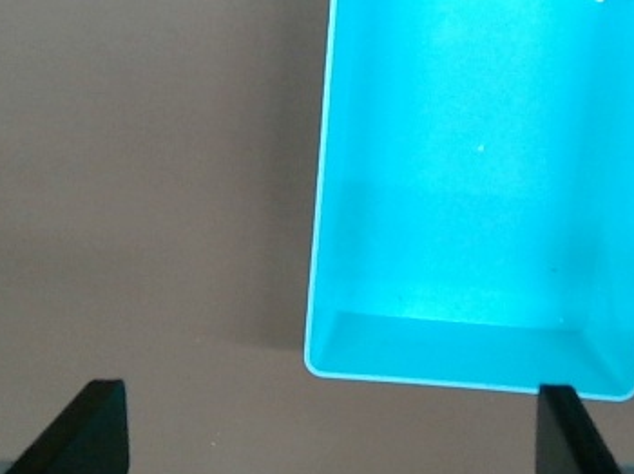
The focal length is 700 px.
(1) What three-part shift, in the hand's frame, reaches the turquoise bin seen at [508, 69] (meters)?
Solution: 0.114 meters to the right / 0.074 meters up / 0.414 meters forward.
